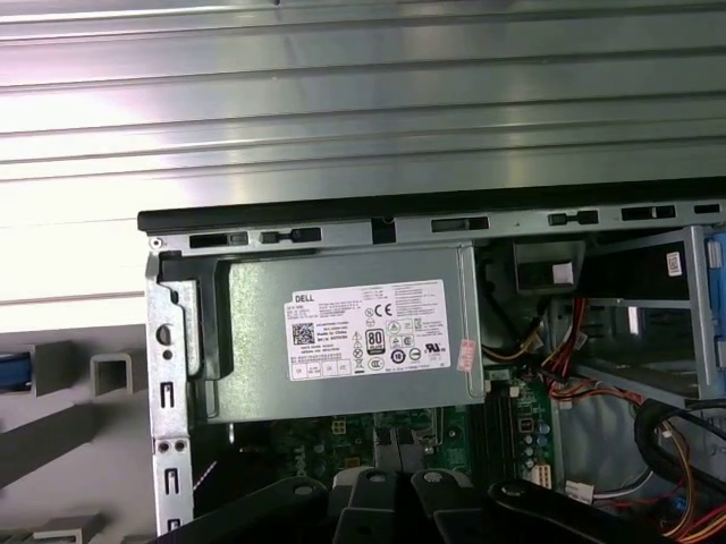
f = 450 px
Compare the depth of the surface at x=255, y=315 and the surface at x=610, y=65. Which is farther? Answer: The surface at x=610, y=65.
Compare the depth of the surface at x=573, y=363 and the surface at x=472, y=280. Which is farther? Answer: The surface at x=573, y=363.
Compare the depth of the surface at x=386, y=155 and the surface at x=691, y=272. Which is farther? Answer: The surface at x=386, y=155.
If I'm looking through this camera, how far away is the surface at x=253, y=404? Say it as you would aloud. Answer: Twenty-one centimetres.
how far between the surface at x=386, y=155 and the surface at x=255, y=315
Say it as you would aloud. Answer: Twenty-two centimetres.
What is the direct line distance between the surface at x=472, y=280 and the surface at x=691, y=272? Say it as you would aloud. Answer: Eleven centimetres.
